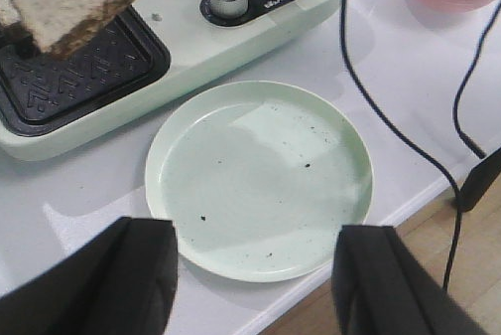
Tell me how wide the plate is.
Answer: 18.3 centimetres
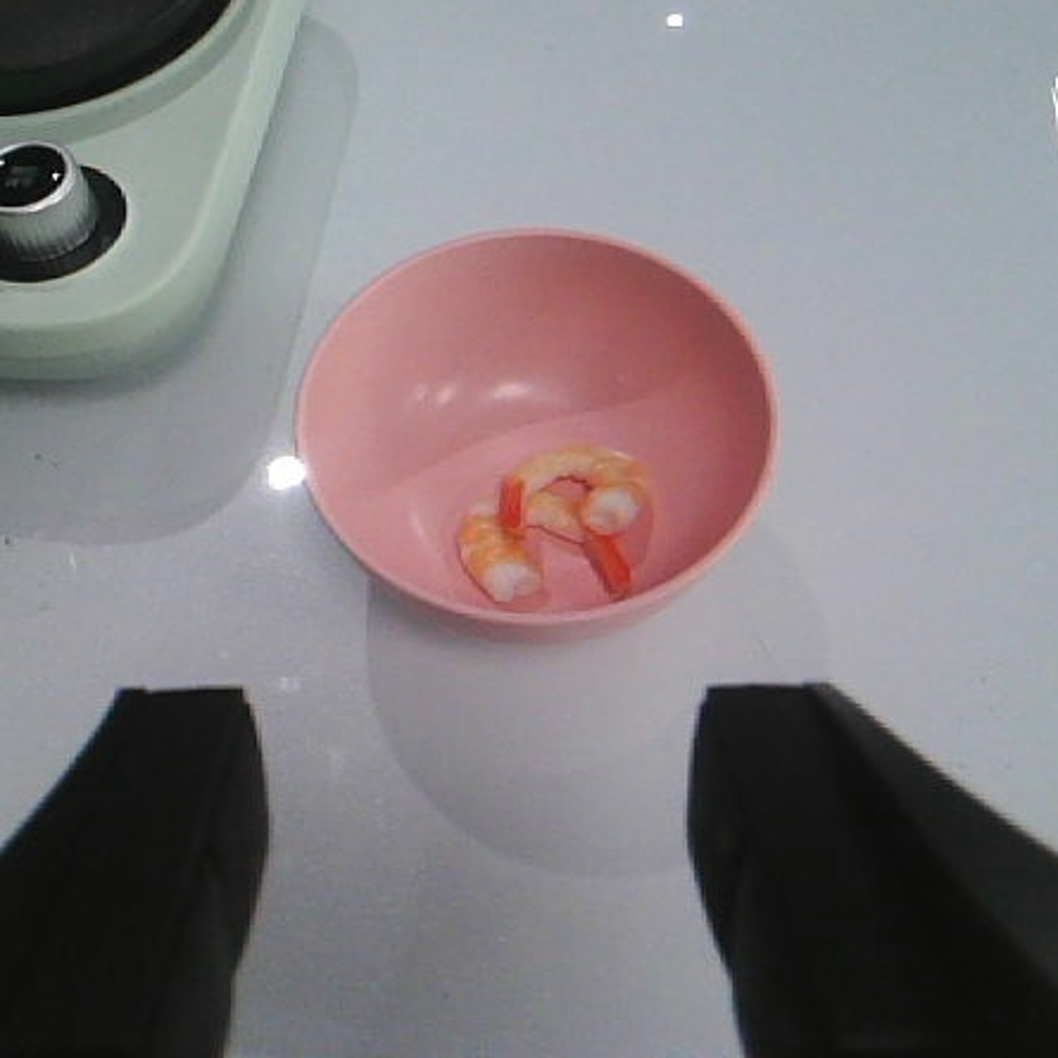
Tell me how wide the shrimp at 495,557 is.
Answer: 1.9 centimetres
